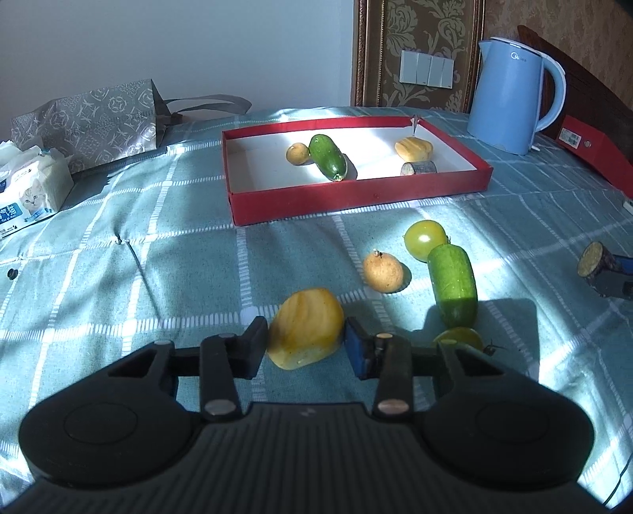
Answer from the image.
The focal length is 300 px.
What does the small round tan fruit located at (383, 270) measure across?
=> 3.0 cm
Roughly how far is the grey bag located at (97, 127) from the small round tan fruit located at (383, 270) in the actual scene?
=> 46.0 cm
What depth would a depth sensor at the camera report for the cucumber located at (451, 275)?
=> 18.3 cm
